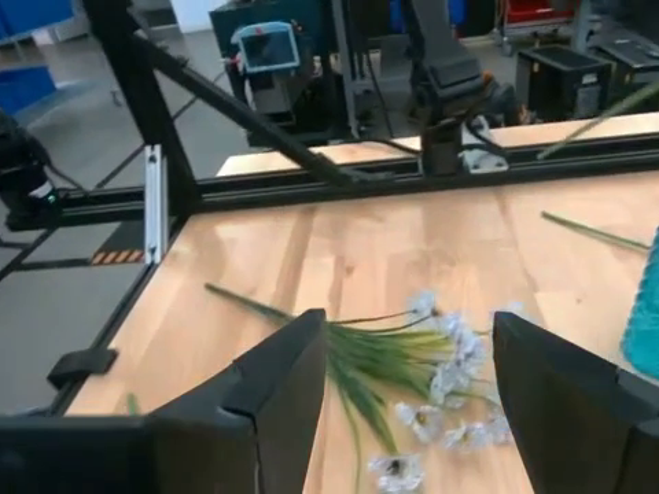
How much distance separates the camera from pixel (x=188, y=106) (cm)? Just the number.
402.4

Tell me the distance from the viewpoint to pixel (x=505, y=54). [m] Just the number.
3.758

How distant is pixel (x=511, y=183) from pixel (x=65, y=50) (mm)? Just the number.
5589

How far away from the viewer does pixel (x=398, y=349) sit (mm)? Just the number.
368

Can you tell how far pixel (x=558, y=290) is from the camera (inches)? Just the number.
15.8

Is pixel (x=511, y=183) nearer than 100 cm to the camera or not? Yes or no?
yes

